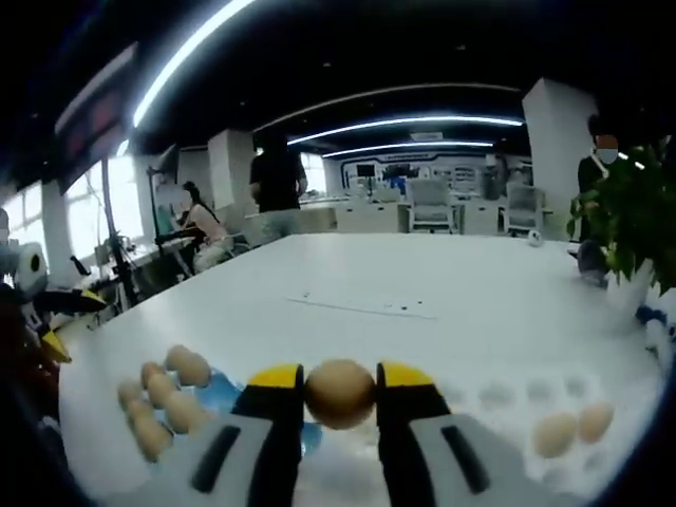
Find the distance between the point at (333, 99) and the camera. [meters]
3.188 meters
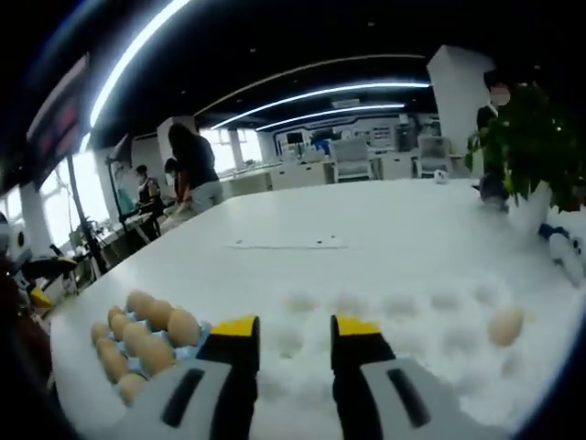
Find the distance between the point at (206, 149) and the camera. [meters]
1.549 meters
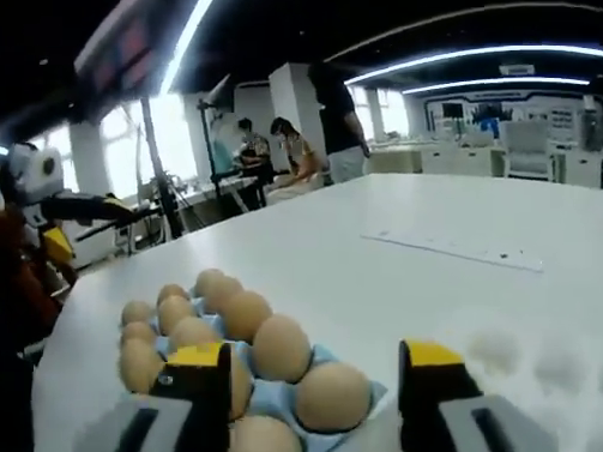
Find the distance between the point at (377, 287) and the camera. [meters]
0.262 meters
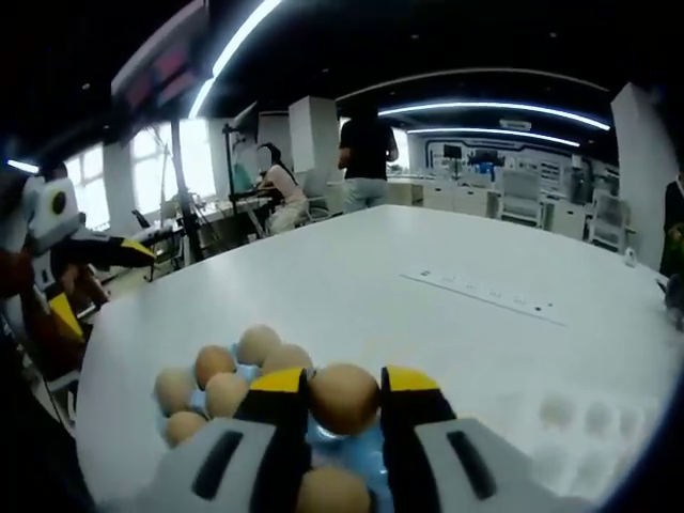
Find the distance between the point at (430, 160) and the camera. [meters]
5.927 meters
